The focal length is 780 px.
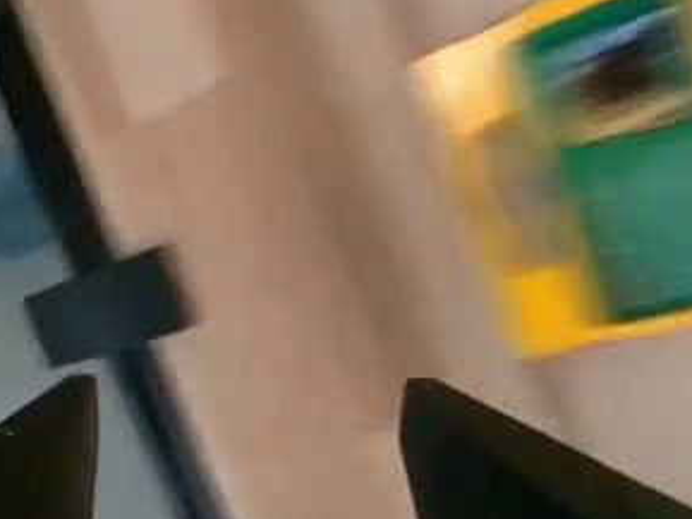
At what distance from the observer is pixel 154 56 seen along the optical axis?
0.663 feet

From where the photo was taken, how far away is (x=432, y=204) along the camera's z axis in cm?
18.9

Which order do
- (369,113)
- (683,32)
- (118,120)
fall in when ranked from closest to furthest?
(683,32)
(369,113)
(118,120)

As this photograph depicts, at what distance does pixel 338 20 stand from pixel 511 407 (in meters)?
0.10

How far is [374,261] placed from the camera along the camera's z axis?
19.6 cm

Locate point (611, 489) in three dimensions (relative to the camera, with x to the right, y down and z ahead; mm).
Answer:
(24, 21, 78)

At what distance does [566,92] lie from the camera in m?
0.17

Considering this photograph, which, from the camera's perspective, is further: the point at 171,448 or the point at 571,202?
the point at 171,448

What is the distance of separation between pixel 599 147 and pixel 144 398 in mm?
140

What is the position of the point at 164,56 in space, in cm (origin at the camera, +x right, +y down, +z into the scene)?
(-4.8, -5.4, 20.1)

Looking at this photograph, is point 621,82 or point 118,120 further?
point 118,120

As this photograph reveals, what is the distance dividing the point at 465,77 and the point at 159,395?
124mm

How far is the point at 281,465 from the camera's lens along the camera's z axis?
0.715 feet

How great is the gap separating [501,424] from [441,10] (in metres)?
0.11

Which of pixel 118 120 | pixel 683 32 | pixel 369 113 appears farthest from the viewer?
pixel 118 120

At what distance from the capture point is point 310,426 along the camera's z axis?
0.696 feet

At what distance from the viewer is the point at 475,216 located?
0.18 metres

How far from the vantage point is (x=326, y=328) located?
204 millimetres

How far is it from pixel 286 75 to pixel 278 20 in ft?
0.04

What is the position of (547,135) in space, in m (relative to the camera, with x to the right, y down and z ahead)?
(0.039, -0.025, 0.169)

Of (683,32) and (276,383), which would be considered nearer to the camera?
(683,32)

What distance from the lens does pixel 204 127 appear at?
202mm

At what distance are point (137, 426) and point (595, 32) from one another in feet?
0.53
